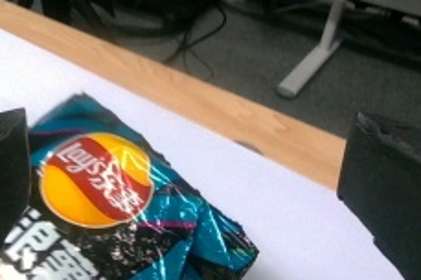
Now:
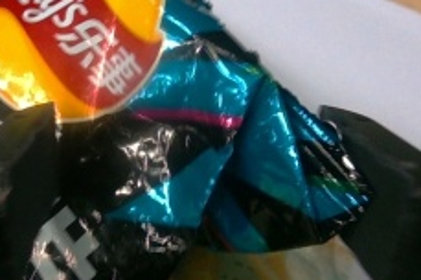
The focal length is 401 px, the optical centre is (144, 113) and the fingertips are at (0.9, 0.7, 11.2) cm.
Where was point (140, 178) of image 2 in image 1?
[148, 259]
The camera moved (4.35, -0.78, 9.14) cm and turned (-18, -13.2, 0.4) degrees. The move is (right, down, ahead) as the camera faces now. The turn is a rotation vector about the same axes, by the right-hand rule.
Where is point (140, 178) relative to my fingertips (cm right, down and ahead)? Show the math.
Match in image 1: (148, 259)
Lens distortion: small
With the camera's turn undone = (148, 259) rotated by (18, 13.2, -0.4) degrees = (240, 128)
Disparity in x = 240 - 140 = 100 px
Pixels from centre = 240 - 144 = 96 px
Depth = (focal length × move right - pixels from centre × move ahead) / disparity = (401 × 4.35 - 96 × 9.14) / 100 = (1744.35 - 877.44) / 100 = 866.91 / 100 = 8.7 cm
Right of the camera = (x - centre x) × depth / focal length = (140 - 144) × 8.7 / 401 = -0.1 cm
Down from the camera = (y - centre y) × depth / focal length = (178 - 113) × 8.7 / 401 = 1.4 cm
Offset = (right, down, depth) - fingertips = (-0.1, 1.4, 8.7) - (0.9, 0.7, 11.2) = (-1.0, 0.7, -2.5) cm
Is that point where the fingertips would close? maybe
